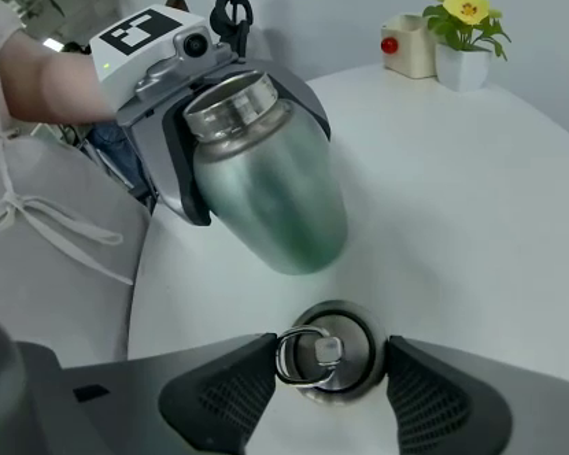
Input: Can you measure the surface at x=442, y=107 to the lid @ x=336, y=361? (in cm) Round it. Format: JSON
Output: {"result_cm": 32}
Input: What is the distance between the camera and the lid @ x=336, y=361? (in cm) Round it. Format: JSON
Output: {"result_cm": 8}
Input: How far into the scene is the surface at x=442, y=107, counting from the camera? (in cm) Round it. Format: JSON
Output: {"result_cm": 21}
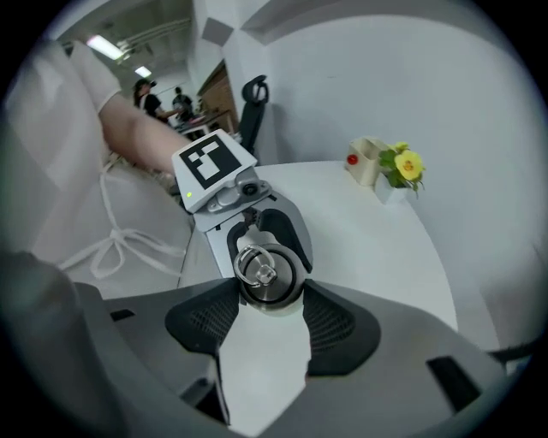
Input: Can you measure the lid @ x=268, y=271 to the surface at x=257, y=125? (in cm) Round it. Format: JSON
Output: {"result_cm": 68}
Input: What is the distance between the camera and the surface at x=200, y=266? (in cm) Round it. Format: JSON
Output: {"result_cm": 25}
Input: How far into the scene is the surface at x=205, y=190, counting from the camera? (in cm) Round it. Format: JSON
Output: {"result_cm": 11}
